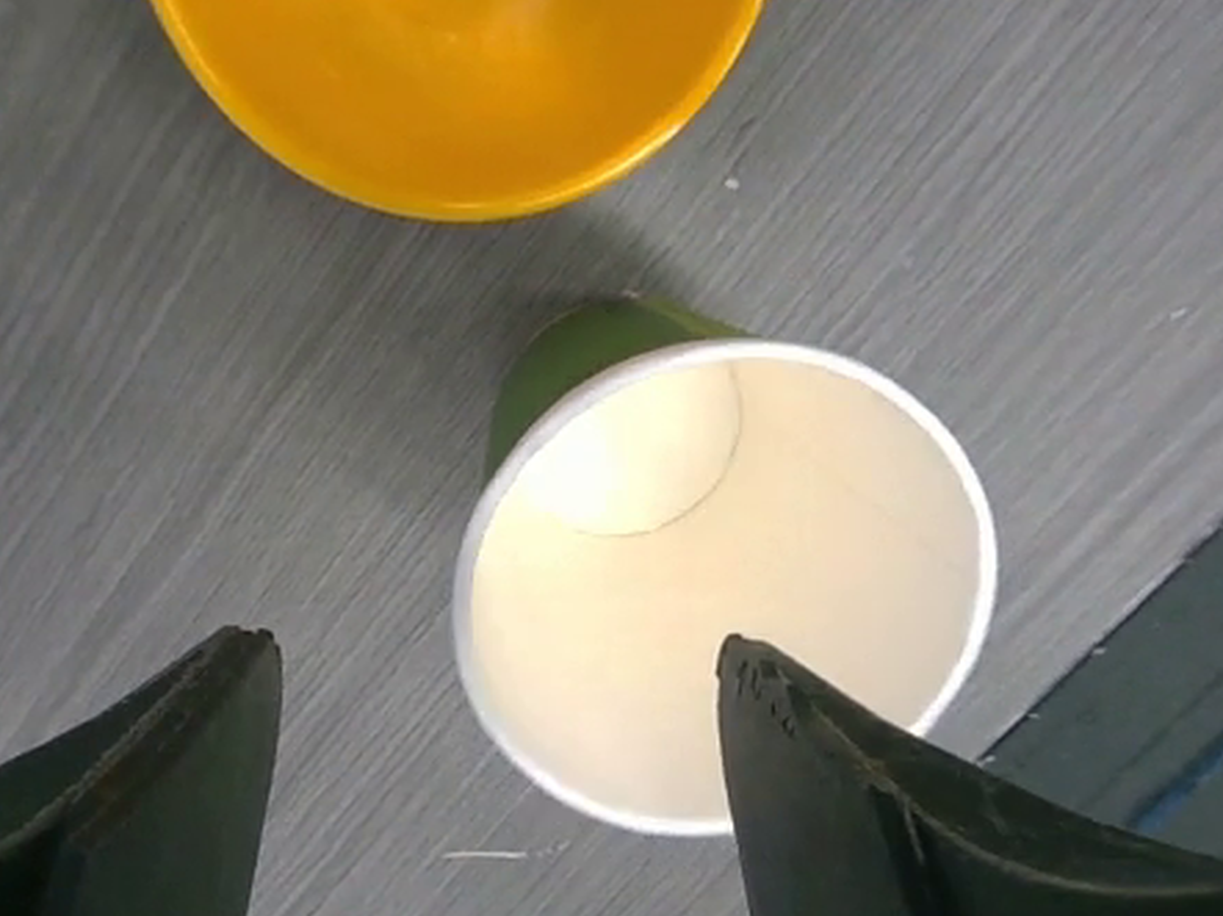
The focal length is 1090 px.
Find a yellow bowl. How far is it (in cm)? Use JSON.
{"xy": [457, 34], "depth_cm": 22.0}
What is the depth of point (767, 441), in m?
0.26
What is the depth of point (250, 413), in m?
0.27
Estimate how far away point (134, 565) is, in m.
0.28
